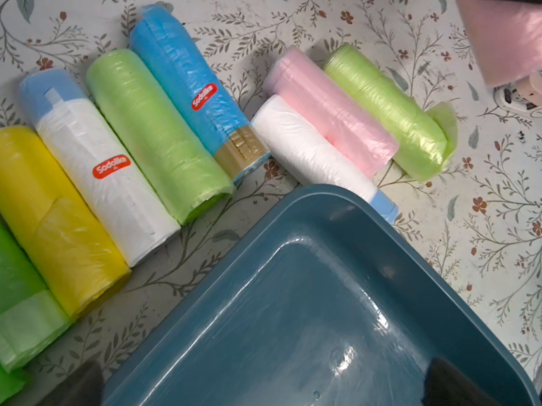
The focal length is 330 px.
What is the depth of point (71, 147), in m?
0.227
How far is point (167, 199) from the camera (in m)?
0.236
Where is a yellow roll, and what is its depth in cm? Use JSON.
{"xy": [66, 242], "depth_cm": 21.3}
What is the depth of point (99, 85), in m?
0.245
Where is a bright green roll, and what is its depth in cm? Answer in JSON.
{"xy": [424, 133], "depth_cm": 30.2}
